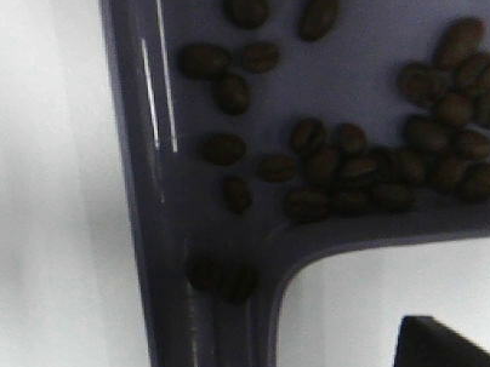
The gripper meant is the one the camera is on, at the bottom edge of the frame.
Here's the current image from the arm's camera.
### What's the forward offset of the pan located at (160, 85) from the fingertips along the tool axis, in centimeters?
3.9 cm

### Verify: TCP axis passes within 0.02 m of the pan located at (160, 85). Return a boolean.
false

